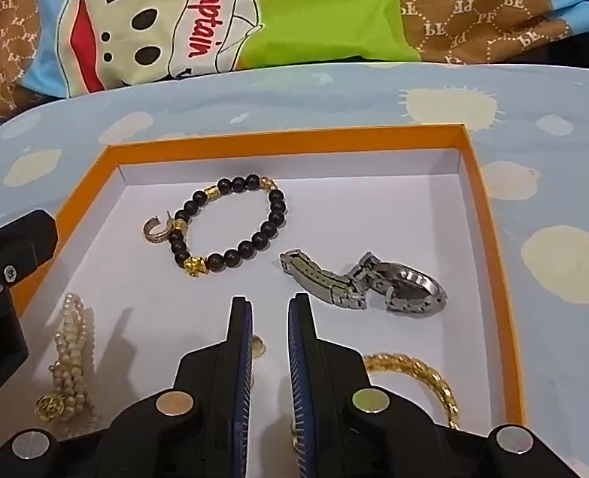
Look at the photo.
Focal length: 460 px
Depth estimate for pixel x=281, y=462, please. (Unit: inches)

5.8 in.

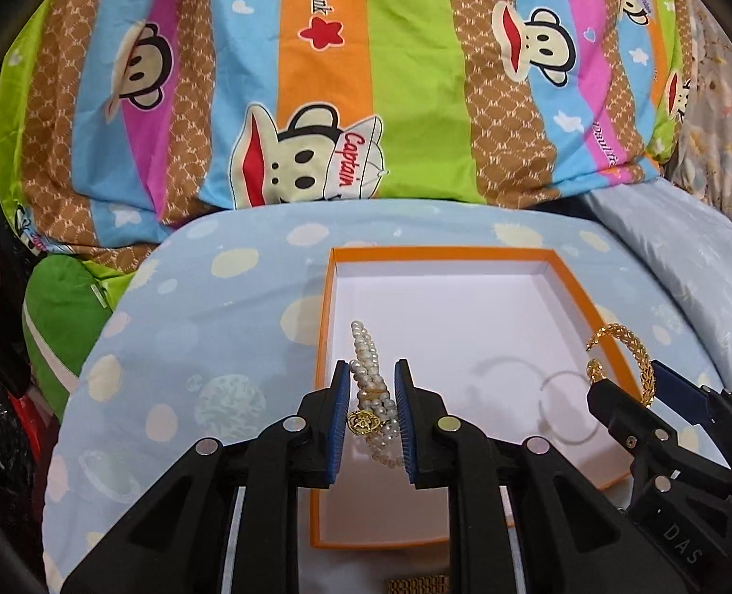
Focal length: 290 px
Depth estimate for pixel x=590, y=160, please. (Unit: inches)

14.5 in.

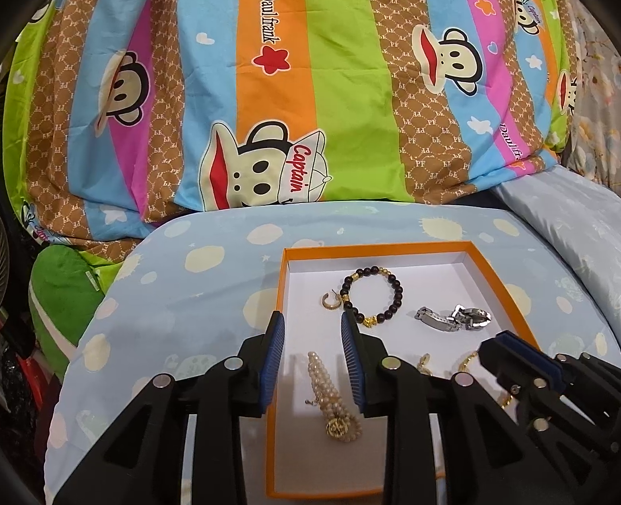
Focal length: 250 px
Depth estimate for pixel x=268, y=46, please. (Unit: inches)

12.5 in.

